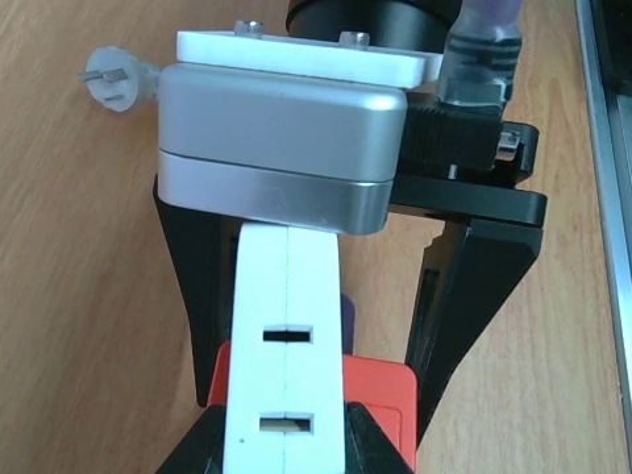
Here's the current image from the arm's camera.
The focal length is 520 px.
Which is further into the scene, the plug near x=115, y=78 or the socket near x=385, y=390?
It's the plug.
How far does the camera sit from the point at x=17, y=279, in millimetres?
It's 244 millimetres away.
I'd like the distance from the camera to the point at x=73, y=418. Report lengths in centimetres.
That's 21.6 centimetres.
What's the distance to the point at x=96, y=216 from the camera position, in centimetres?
Depth: 26.7 centimetres.
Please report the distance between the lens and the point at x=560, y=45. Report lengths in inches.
Close to 14.9 inches.
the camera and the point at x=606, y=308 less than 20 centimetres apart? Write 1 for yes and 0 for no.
0
